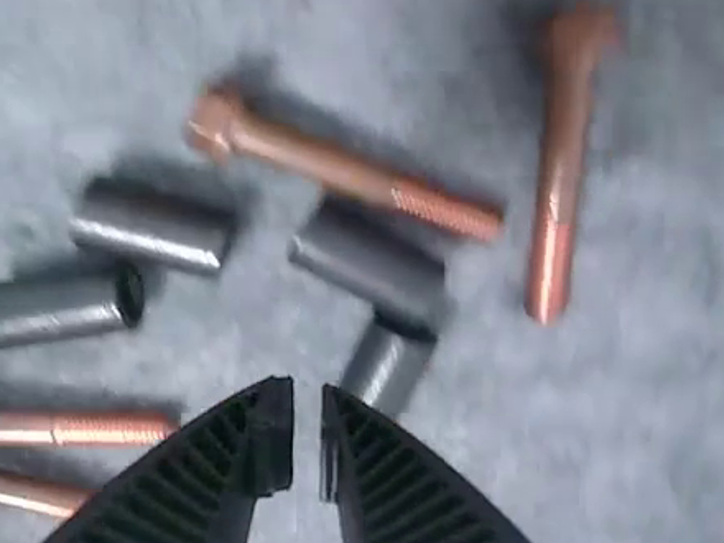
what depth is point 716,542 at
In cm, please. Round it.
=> 21 cm.
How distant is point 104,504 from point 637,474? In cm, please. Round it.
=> 15 cm.
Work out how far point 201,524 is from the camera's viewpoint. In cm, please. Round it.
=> 10 cm.
